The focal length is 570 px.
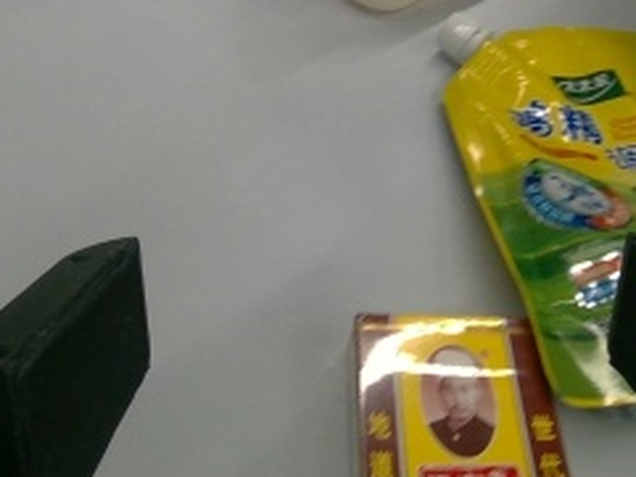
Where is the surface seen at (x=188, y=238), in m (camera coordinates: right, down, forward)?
(-0.049, 0.000, 0.217)

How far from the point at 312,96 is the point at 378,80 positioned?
34mm

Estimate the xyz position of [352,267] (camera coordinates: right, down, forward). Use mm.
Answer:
(13, 11, 214)

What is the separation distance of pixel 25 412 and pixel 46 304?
16 millimetres

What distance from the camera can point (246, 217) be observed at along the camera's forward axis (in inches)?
8.82

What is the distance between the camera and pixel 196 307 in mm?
201

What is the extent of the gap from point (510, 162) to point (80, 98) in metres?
0.187

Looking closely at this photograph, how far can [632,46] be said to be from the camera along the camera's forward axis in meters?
0.290

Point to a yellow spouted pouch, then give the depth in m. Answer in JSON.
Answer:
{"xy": [618, 180], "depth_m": 0.229}

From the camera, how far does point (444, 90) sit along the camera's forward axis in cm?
26.2

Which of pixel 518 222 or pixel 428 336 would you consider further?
pixel 518 222

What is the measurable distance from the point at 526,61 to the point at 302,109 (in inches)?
4.40

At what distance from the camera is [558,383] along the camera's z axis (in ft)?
0.548

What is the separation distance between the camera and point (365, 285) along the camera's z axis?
0.210 meters

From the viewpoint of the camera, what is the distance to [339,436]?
180mm

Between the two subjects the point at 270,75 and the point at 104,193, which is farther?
the point at 270,75

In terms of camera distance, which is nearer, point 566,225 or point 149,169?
point 566,225

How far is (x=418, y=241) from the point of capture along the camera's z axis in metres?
0.223
